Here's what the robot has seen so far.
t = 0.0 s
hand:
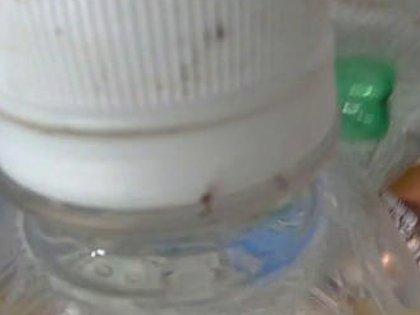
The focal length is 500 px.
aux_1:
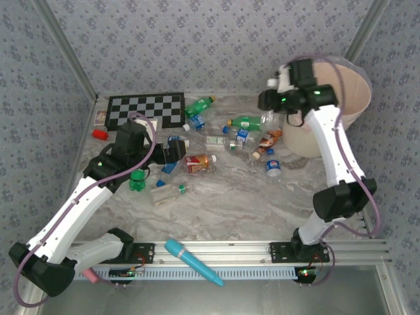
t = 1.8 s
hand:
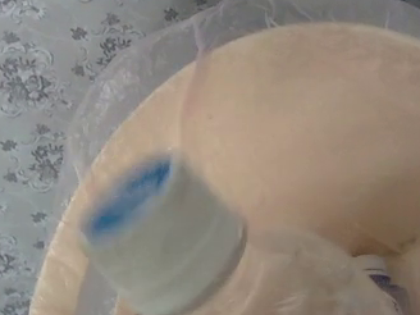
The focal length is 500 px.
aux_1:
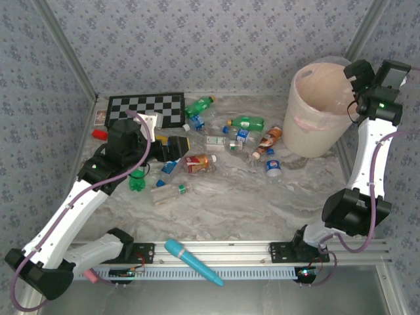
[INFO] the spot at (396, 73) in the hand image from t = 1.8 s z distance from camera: 207 millimetres
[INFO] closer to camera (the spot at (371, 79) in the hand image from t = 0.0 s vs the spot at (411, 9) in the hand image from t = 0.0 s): the spot at (371, 79) in the hand image from t = 0.0 s
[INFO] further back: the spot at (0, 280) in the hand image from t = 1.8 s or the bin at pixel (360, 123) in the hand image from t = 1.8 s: the spot at (0, 280) in the hand image from t = 1.8 s
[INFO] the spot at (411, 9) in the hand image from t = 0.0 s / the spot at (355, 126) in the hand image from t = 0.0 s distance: 121 millimetres
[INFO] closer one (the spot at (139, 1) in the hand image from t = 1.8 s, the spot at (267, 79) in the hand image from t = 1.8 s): the spot at (267, 79) in the hand image from t = 1.8 s
